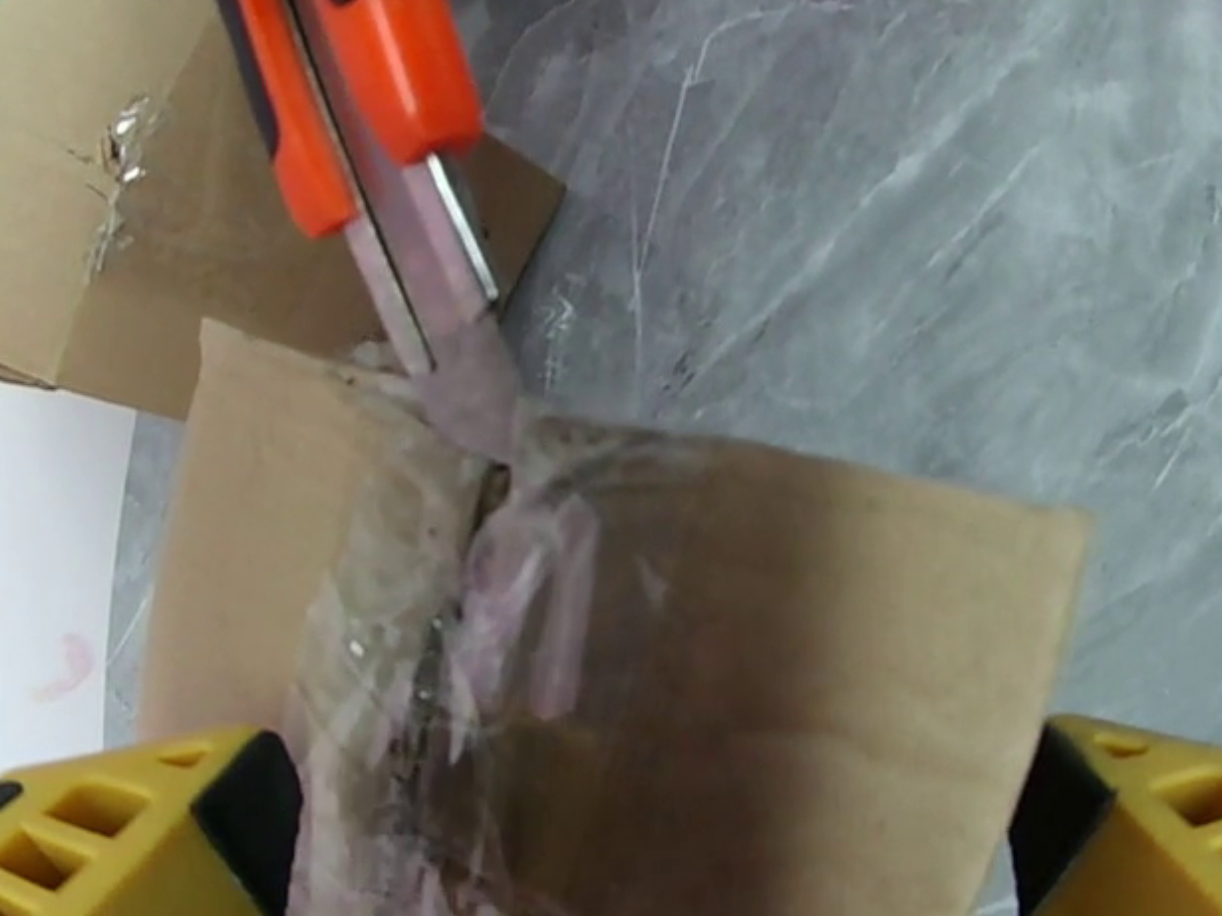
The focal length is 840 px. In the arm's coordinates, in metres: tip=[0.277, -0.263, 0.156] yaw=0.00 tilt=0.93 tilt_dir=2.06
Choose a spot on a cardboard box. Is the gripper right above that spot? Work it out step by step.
Cardboard box: pixel (88, 191)
Going straight down, the gripper lands at: (944, 682)
Gap right in the picture ≈ -0.165 m
Gap up in the picture ≈ 0.120 m
Picture right, in the arm's axes = (cos(yaw), sin(yaw)) = (cos(0.00), sin(0.00)) = (1.000, 0.000)
Picture up, in the arm's axes = (-sin(yaw), cos(yaw)) = (0.000, 1.000)
Move = gap right × picture right + gap up × picture up = -0.165 × (1.000, 0.000) + 0.120 × (0.000, 1.000) = (-0.165, 0.120) m
Target = tip + move = (0.277, -0.263) + (-0.165, 0.120) = (0.112, -0.143) m
Length of the move = √((-0.165)² + 0.120²) = 0.204 m
Lined up (within 0.02 m)? 0.204 ≥ 0.02, so no
